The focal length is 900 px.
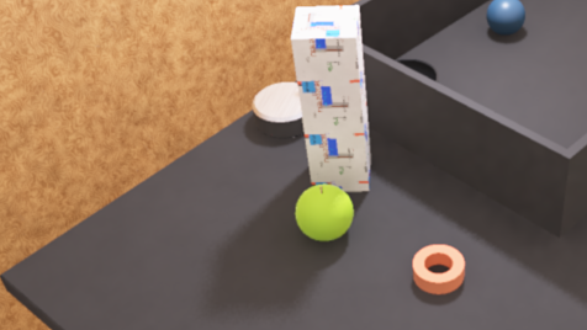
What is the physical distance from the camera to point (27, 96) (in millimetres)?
1350

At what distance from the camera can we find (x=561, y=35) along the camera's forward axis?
1297 mm

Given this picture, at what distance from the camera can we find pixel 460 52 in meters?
1.292

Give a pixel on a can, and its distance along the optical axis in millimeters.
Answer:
(279,111), 1179 millimeters

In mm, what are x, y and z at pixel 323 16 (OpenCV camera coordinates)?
(34, -162, 988)

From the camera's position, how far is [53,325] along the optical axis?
100.4 cm

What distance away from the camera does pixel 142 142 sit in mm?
1541

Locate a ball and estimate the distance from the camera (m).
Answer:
[506,15], 1.273 m

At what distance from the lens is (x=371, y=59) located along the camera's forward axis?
1.105 meters

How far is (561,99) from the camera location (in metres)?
1.184

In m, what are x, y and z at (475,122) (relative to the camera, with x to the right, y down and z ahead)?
(0.207, -0.049, 1.010)

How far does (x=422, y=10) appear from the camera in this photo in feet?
4.221
